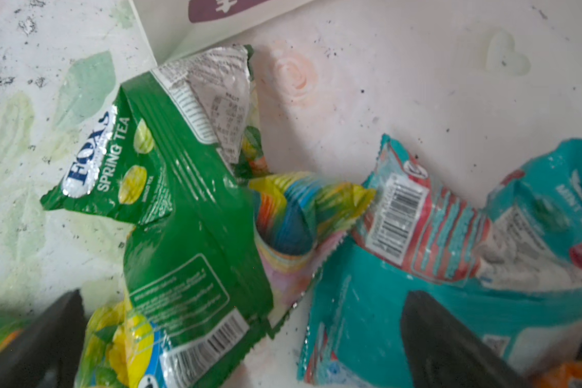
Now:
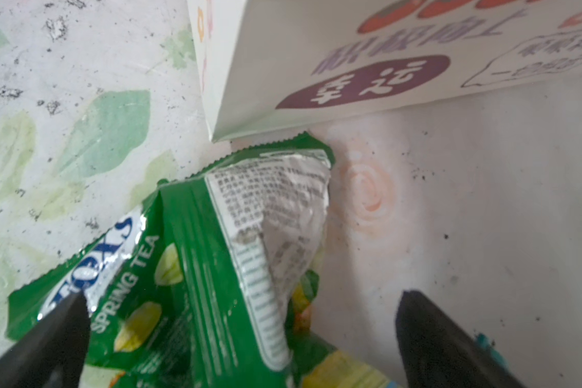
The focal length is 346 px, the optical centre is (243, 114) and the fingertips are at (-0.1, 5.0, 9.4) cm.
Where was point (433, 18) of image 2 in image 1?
out of view
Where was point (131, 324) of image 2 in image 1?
[126, 182]
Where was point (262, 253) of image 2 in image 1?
[192, 94]
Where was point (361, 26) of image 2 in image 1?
out of view
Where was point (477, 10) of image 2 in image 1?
out of view
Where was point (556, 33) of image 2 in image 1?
out of view
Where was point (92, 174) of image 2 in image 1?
[82, 120]
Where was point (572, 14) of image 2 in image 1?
out of view
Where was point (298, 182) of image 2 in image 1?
[218, 60]
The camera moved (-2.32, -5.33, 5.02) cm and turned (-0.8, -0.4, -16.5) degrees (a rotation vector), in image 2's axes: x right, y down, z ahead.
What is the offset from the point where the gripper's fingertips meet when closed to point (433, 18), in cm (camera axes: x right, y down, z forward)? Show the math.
Match in image 1: out of view, so can't triangulate
Depth ~ 8.5 cm
Right of the camera ~ 4.7 cm
Down from the camera ~ -2.2 cm
Offset = (right, down, depth) - fingertips = (4.7, -2.2, 8.5) - (-0.1, 5.0, 9.4) = (4.8, -7.2, -0.9) cm
Between the fingers? no
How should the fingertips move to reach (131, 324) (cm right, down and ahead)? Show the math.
Match in image 1: (126, 182)
Lens distortion: small
Without the rotation = (126, 182) rotated by (0.8, 0.4, 16.5) degrees = (115, 141)
Parallax in y = 141 - 324 = -183 px
Pixels from centre = 141 - 114 = 27 px
Depth = (focal length * move down - pixels from centre * move ahead) / parallax = (346 * (-5.33) - 27 * 5.02) / (-183) = (-1844.18 - 135.54) / (-183) = -1979.72 / (-183) = 10.8 cm
Right of the camera ~ -3.5 cm
Down from the camera ~ 6.1 cm
Offset = (right, down, depth) - fingertips = (-3.5, 6.1, 10.8) - (-0.1, 5.0, 9.4) = (-3.4, 1.1, 1.4) cm
Between the fingers? maybe
